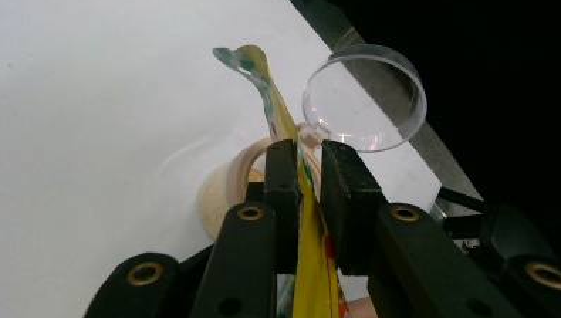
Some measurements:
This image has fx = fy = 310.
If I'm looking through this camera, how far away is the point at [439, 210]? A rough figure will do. around 59 in
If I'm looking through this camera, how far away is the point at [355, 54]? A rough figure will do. around 7 in
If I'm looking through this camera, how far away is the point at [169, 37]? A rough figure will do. around 12 in
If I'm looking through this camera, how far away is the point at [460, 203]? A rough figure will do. around 54 in
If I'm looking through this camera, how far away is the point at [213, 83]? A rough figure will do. around 13 in
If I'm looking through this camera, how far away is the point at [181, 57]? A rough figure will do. around 12 in
